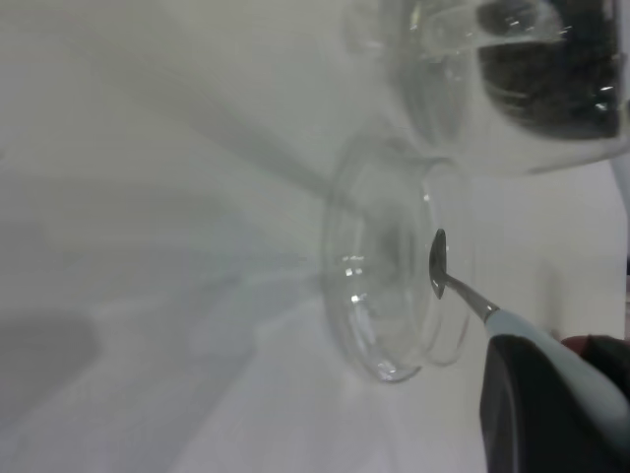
**Question:** How far off is the point at (534, 74) from whoever took this picture (cm)?
**Answer:** 22.3

**Question:** If I drew a straight line from the point at (534, 74) to the point at (49, 188), how long would it be (cm)?
**Answer:** 17.7

**Question:** In this image, which is closer: the point at (565, 458) or the point at (424, 69)?
**Answer:** point at (565, 458)

**Question:** Estimate depth: the point at (286, 53). Measure in cm.
**Answer:** 17.8

